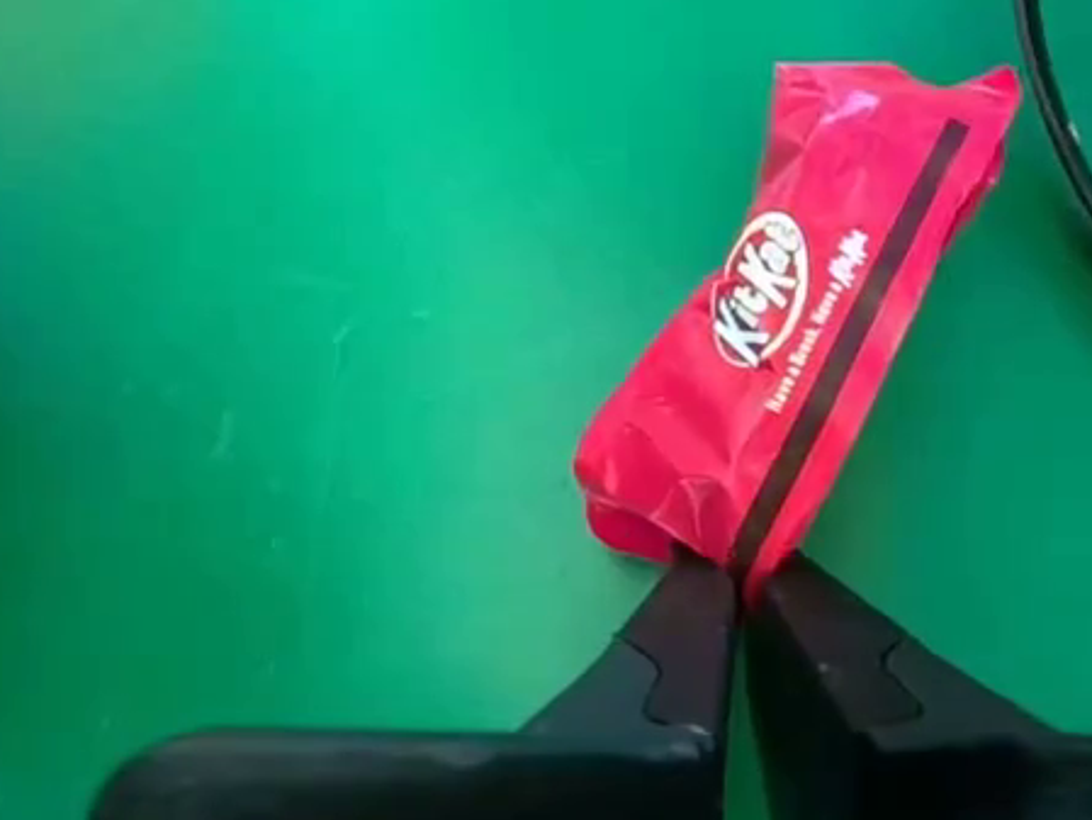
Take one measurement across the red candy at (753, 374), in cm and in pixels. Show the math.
True size ~ 6.8 cm
Edges: (656, 558), (910, 79)
Size in pixels = sqrt((910 - 656)**2 + (558 - 79)**2) = 542 px
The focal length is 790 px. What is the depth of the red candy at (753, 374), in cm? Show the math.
Distance from the camera = focal length * true size / size in pixels = 790 * 6.8 / 542 = 9.9 cm
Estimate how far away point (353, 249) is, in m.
0.13
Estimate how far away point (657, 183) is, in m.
0.13
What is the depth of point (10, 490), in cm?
12.6
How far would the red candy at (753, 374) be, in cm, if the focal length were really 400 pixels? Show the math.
Distance from the camera = focal length * true size / size in pixels = 400 * 6.8 / 542 = 5.0 cm
